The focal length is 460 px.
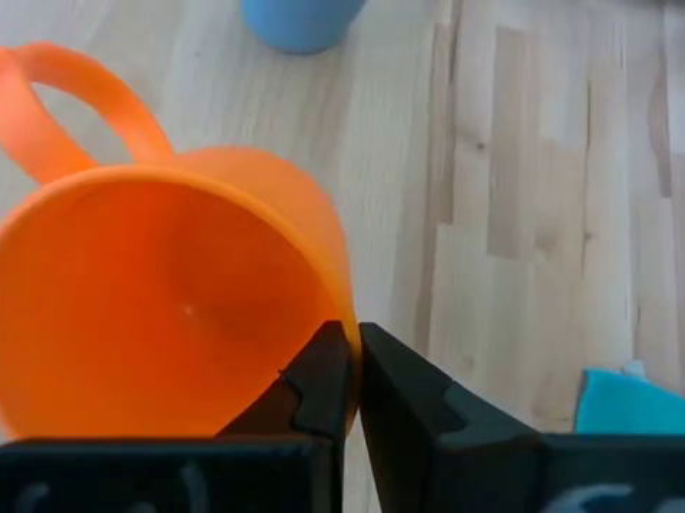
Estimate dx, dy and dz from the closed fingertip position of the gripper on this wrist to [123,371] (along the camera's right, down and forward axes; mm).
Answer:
(-64, 12, 17)

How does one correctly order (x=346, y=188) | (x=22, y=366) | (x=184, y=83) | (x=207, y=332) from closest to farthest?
(x=22, y=366), (x=207, y=332), (x=184, y=83), (x=346, y=188)

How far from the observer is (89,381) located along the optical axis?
117 mm

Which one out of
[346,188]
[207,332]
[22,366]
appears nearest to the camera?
[22,366]

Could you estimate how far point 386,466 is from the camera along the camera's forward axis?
77 mm

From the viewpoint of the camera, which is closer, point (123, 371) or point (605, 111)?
point (123, 371)

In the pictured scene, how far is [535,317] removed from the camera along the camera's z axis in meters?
0.384

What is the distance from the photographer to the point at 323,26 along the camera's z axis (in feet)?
0.655

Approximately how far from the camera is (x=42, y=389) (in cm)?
10.5

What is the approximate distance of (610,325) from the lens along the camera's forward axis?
39.8 centimetres

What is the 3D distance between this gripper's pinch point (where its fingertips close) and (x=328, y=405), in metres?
0.044

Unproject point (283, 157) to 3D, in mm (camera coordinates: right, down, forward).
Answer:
(-26, -43, 201)

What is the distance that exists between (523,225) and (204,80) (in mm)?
293

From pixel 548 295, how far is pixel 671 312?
11.7cm

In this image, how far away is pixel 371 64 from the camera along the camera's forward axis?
0.723 ft

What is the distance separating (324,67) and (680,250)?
0.382 m

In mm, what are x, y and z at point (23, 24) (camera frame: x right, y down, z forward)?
(-135, -98, 185)

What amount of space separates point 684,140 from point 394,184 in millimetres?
290

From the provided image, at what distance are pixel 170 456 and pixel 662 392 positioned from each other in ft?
1.489

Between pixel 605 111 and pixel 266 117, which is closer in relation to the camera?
pixel 266 117

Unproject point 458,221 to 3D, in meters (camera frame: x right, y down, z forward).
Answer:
(0.093, -0.028, 0.384)

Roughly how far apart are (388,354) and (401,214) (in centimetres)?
29.4

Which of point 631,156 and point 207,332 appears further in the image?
point 631,156

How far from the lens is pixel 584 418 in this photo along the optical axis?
0.372 metres

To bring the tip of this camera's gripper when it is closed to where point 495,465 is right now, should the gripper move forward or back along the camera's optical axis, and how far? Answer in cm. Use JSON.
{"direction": "back", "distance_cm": 6.8}

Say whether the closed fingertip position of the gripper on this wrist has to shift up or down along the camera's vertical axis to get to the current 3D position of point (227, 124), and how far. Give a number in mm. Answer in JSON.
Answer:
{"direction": "up", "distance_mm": 78}

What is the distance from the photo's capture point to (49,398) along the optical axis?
0.347ft
